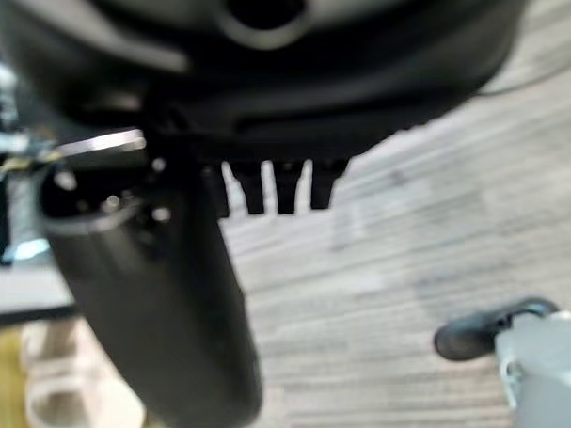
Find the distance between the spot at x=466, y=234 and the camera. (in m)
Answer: Approx. 0.515 metres
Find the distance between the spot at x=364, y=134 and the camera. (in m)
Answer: Approx. 0.071 metres
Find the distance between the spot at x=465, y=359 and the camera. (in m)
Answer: Approx. 0.489 metres
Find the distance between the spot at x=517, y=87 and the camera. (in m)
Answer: Approx. 0.515 metres
